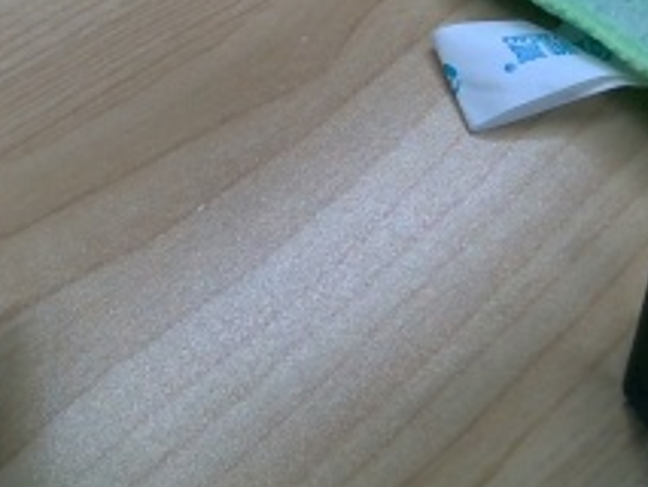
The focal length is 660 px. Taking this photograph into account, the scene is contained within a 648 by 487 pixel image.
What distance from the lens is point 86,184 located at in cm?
10.7

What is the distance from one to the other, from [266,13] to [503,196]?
0.182 feet

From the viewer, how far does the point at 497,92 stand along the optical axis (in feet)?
0.393

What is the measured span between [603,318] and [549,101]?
1.53 inches

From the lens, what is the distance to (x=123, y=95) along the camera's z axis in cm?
11.5

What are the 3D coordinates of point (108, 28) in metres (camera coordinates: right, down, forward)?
(-0.040, -0.040, 0.122)

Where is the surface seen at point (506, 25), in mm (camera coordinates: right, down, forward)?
(33, -40, 127)

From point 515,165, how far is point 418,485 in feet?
0.184

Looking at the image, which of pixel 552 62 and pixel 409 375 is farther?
pixel 552 62

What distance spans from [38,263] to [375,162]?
0.189ft

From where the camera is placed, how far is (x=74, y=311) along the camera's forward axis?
9.8 centimetres

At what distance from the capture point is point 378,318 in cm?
10.2

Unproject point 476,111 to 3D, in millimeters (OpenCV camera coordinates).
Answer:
(26, -23, 119)

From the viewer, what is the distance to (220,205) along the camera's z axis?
108mm

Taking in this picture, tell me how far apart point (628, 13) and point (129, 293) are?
104 millimetres

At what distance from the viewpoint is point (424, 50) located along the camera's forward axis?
125mm

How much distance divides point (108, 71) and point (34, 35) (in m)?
0.017

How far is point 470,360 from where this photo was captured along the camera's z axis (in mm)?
100

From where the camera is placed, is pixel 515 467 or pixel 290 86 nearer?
pixel 515 467

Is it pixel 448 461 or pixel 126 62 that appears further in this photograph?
pixel 126 62

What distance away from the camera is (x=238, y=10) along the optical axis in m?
0.126
